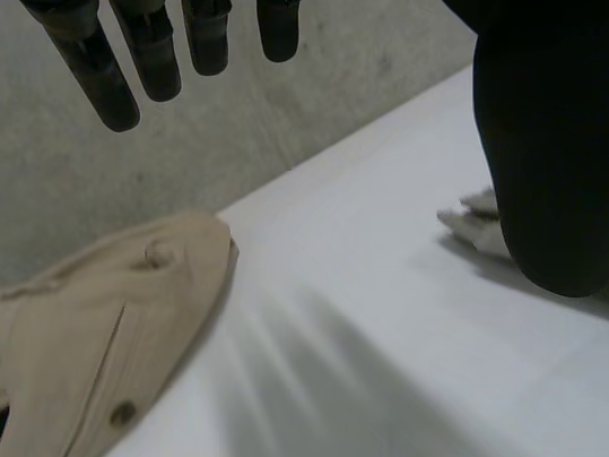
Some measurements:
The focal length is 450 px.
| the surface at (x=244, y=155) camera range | 0.67 metres |
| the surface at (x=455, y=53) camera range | 0.76 metres |
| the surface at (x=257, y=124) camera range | 0.67 metres |
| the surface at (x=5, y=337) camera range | 0.26 metres |
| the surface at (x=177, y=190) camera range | 0.65 metres |
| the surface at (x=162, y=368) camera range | 0.28 metres |
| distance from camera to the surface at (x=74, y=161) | 0.59 metres |
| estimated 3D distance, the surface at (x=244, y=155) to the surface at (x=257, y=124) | 0.05 metres |
